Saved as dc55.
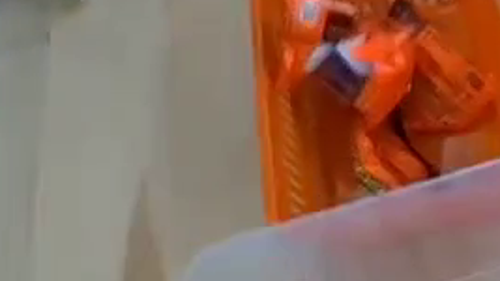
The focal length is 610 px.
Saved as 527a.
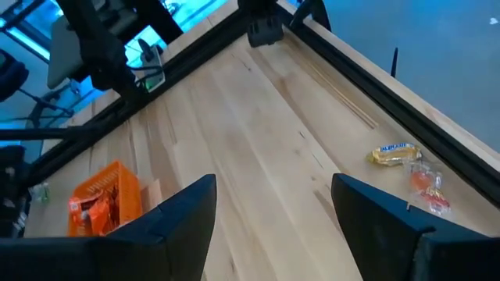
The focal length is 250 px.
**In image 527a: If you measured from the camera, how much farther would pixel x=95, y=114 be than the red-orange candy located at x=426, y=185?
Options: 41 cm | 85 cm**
41 cm

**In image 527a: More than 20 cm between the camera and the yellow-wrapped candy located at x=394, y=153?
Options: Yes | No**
Yes

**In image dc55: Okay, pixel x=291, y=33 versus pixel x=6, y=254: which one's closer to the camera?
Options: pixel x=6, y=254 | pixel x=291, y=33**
pixel x=291, y=33

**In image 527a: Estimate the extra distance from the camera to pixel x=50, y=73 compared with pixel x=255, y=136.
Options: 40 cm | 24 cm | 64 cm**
40 cm

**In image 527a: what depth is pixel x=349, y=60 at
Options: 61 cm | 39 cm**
39 cm

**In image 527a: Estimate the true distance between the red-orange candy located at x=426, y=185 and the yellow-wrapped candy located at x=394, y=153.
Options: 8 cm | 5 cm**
5 cm

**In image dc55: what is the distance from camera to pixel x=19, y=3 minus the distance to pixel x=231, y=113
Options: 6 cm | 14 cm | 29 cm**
14 cm

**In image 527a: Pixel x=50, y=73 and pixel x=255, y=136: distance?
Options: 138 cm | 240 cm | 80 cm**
80 cm

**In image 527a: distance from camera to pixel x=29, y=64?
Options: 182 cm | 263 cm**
263 cm

